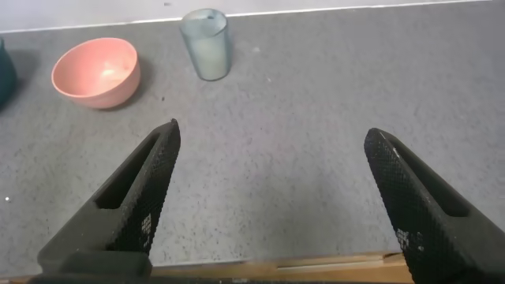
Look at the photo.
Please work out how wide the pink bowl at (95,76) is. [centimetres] The pink bowl at (95,76): about 14.5 centimetres.
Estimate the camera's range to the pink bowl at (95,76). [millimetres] I'd estimate 502 millimetres.
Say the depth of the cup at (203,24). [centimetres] Close to 46.3 centimetres.
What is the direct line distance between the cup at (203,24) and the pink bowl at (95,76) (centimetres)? I'd say 24.0 centimetres.
